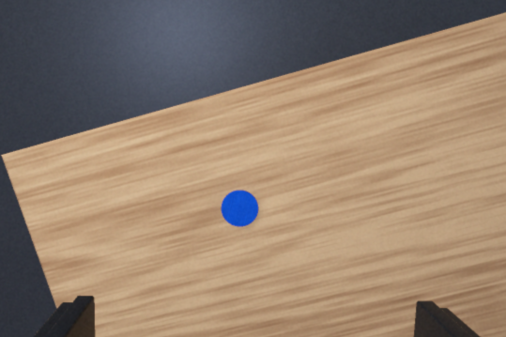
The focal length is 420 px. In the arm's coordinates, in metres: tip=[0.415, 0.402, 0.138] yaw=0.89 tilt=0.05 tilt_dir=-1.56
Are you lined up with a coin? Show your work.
Coin: at (239, 207)
Going straight down, the gripper lands at: (247, 194)
Error right in the picture ≈ -0.005 m
Error up in the picture ≈ -0.009 m
Picture right, in the arm's axes = (cos(yaw), sin(yaw)) = (cos(0.89), sin(0.89)) = (0.629, 0.777)
Picture up, in the arm's axes = (-sin(yaw), cos(yaw)) = (-0.777, 0.629)
Move = error right × picture right + error up × picture up = -0.005 × (0.629, 0.777) + (-0.009) × (-0.777, 0.629) = (0.004, -0.010) m
Goal = tip + move = (0.415, 0.402) + (0.004, -0.010) = (0.419, 0.392) m
Distance to move = √(0.004² + (-0.010)²) = 0.011 m
Lined up (within 0.02 m)? 0.011 < 0.02, so yes
